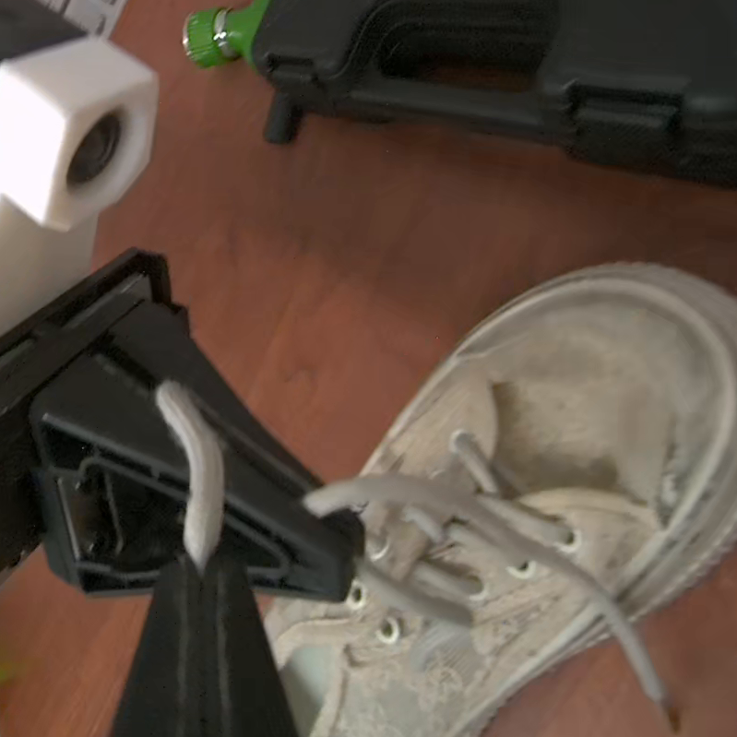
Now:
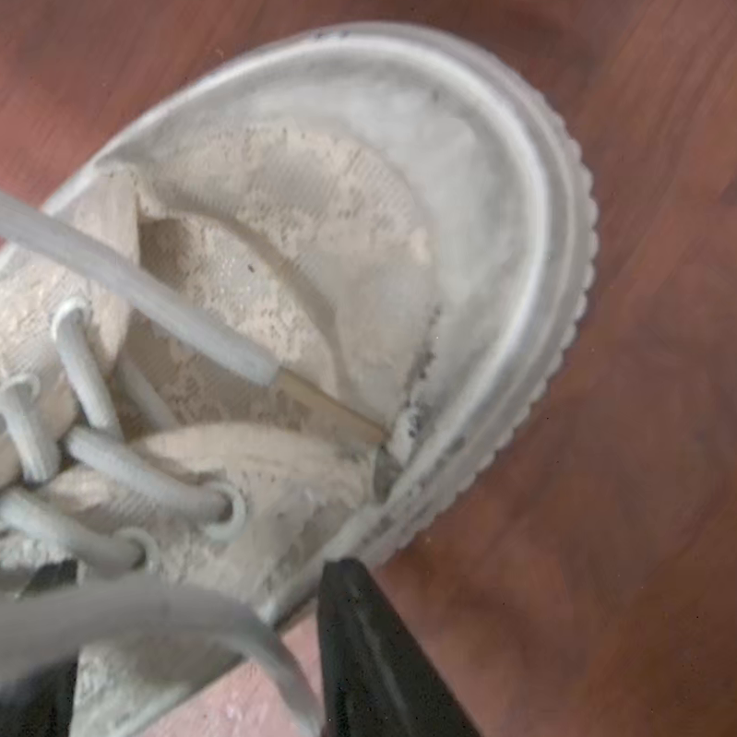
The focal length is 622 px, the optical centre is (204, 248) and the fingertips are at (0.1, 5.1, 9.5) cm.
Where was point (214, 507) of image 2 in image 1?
[564, 534]
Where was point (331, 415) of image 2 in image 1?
[624, 481]
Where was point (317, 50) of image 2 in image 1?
[577, 288]
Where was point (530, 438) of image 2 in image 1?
out of view
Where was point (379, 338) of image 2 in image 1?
[643, 437]
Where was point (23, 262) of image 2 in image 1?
[424, 411]
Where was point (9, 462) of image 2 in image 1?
[448, 510]
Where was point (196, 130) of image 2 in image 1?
[514, 335]
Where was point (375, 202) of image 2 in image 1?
[627, 367]
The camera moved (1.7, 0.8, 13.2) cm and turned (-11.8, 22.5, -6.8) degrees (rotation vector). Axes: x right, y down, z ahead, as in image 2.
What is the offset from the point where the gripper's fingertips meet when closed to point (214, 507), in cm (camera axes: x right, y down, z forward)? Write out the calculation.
In image 1: (564, 534)
Lens distortion: small, but non-square pixels can throw off triangulation
Estimated depth ~ 9.9 cm
Right of the camera ~ 0.2 cm
Down from the camera ~ 3.8 cm
From the fingertips = (right, down, depth) - fingertips = (0.2, 3.8, 9.9) - (0.1, 5.1, 9.5) = (0.1, -1.3, 0.4) cm
If I closed now, would that point be between the fingertips? maybe
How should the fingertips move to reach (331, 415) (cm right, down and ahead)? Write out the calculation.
In image 1: (624, 481)
Lens distortion: small, but non-square pixels can throw off triangulation
Estimated depth ~ 10.0 cm
Right of the camera ~ 2.1 cm
Down from the camera ~ 2.5 cm
From the fingertips = (right, down, depth) - fingertips = (2.1, 2.5, 10.0) - (0.1, 5.1, 9.5) = (2.0, -2.6, 0.5) cm
If I closed now, would that point be between the fingertips? no
